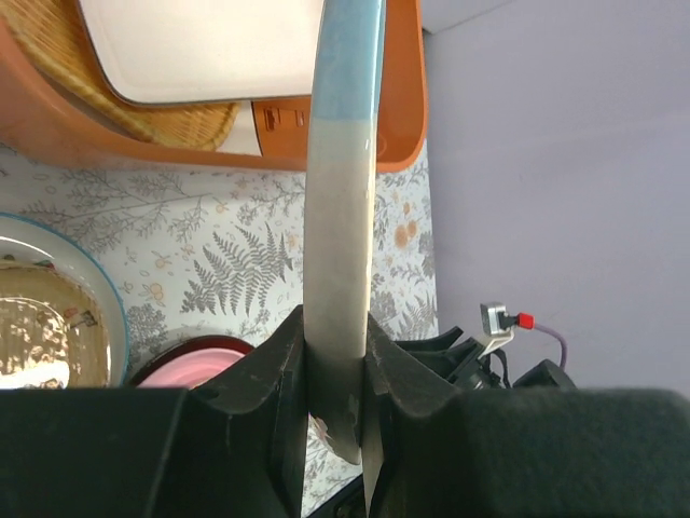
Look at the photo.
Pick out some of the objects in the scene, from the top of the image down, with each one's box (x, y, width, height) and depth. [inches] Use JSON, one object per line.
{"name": "wicker basket", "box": [0, 0, 239, 150], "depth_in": 11.1}
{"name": "orange plastic bin", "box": [0, 0, 427, 172], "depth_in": 8.7}
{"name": "white tray", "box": [80, 0, 243, 104], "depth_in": 12.4}
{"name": "pink bowl", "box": [132, 336, 120, 52], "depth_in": 15.2}

